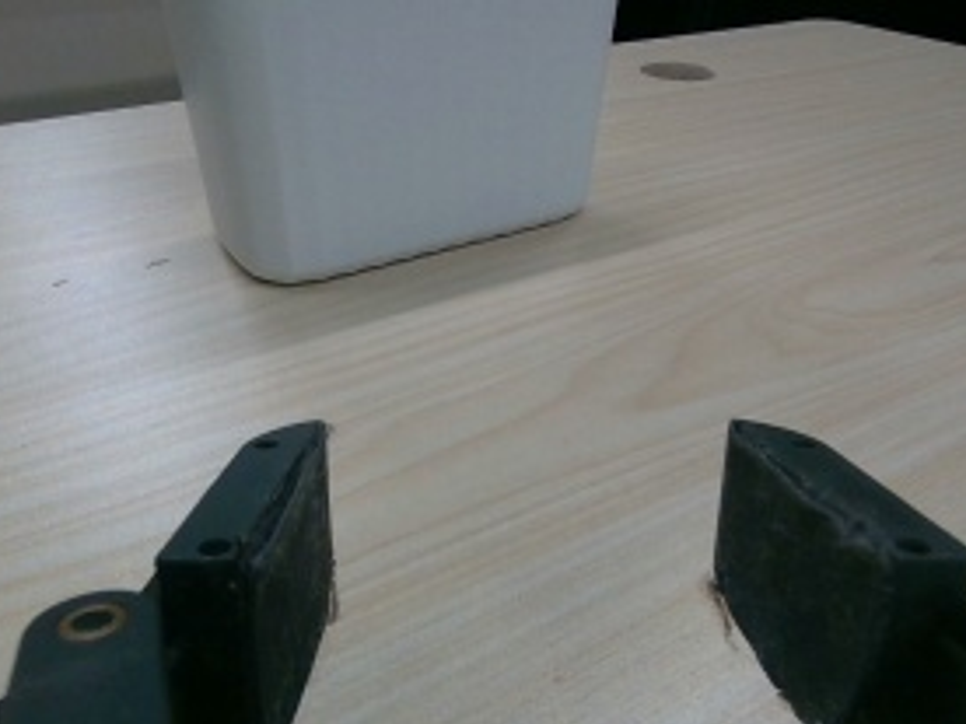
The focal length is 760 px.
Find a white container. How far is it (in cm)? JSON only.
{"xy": [397, 113], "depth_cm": 23.7}
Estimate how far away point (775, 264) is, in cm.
28.0
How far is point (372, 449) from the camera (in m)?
0.19
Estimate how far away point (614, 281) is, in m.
0.27
